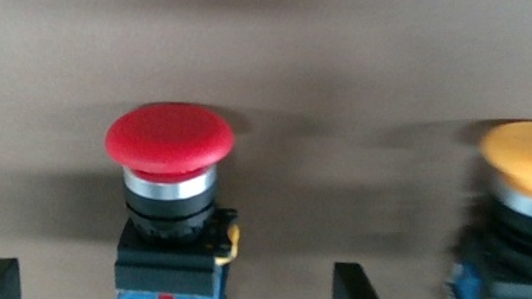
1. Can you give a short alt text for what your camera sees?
A red and a yellow push button on a plain greyish-beige surface, with dark gripper tips at the bottom edge.
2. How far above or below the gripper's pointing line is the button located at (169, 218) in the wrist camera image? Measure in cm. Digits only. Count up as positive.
1.7
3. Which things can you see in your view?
I can see a red push button, part of a yellow one, a plain surface beneath them, and the dark tips of my gripper.
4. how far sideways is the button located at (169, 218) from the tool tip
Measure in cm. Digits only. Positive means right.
-0.4
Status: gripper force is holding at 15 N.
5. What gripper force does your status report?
15 N
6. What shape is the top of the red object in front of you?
A rounded mushroom-like dome
